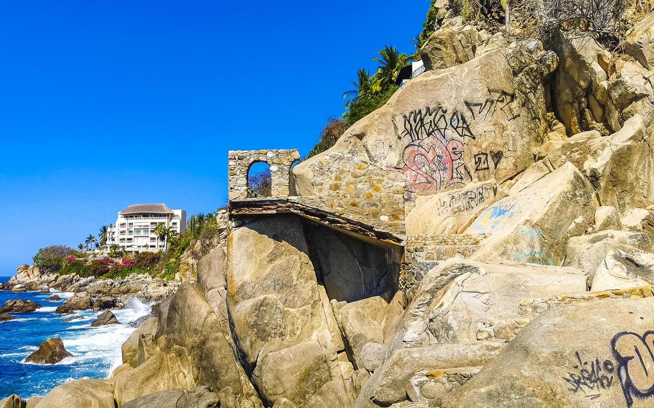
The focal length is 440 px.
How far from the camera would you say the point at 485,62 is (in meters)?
15.3

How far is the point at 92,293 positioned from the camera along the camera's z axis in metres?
55.8

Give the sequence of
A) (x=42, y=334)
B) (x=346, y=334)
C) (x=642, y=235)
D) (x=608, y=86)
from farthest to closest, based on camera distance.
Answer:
(x=42, y=334), (x=608, y=86), (x=346, y=334), (x=642, y=235)

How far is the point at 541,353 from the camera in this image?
472 centimetres

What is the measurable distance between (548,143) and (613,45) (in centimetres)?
334

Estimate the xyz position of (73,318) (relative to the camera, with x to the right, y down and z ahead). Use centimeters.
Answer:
(-2218, 1006, 3714)

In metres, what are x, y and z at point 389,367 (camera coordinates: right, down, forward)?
(0.90, 2.39, 6.34)

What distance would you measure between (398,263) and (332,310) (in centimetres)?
254

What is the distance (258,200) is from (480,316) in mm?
6686

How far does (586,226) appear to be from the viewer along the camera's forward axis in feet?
34.4

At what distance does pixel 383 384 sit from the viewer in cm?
623

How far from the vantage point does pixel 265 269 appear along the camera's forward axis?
38.5 feet

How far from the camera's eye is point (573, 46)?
14196mm

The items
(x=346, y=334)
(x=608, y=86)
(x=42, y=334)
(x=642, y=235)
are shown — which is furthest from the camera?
(x=42, y=334)

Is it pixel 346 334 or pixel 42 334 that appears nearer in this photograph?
pixel 346 334

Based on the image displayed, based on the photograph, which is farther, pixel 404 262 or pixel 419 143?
pixel 419 143

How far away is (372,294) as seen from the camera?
1201 centimetres

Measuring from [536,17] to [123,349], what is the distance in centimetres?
1962

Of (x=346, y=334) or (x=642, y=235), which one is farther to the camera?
(x=346, y=334)

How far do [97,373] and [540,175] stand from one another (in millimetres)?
20069

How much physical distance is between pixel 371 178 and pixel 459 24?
41.9 ft

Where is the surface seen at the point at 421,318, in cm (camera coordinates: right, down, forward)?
(162, 199, 763)

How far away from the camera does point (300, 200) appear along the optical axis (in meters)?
11.6
